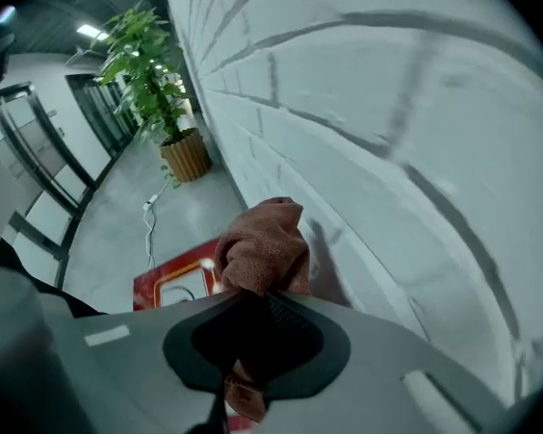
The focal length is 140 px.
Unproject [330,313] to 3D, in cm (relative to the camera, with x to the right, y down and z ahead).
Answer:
(3.4, 5.3, 6.9)

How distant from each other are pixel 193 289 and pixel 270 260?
8.7cm

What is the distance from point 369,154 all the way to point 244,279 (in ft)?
0.342

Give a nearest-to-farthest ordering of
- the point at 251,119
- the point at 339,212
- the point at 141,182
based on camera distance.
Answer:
1. the point at 339,212
2. the point at 251,119
3. the point at 141,182

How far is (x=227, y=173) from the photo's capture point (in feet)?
3.625

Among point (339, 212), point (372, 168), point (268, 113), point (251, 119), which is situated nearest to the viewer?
point (372, 168)

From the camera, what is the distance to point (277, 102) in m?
0.118

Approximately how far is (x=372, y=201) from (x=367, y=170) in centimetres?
1.9

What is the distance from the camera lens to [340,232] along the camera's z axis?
0.125m

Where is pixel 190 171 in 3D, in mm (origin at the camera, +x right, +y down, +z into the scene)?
(-675, -386, 1093)

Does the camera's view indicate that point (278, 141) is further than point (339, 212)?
Yes

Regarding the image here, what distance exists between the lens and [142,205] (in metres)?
1.099

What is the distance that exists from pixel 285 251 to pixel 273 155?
142 millimetres

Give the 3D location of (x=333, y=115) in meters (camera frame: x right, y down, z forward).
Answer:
(0.037, -0.061, 0.075)

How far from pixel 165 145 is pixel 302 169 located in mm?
1354

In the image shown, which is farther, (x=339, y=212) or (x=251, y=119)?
(x=251, y=119)

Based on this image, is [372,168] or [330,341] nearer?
[330,341]

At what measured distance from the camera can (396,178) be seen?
58 millimetres

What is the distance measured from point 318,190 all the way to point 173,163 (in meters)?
1.273

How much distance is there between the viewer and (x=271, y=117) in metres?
0.145

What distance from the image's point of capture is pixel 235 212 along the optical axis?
0.894 metres

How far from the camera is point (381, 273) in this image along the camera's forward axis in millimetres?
90

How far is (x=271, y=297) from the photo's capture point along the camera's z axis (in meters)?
0.088
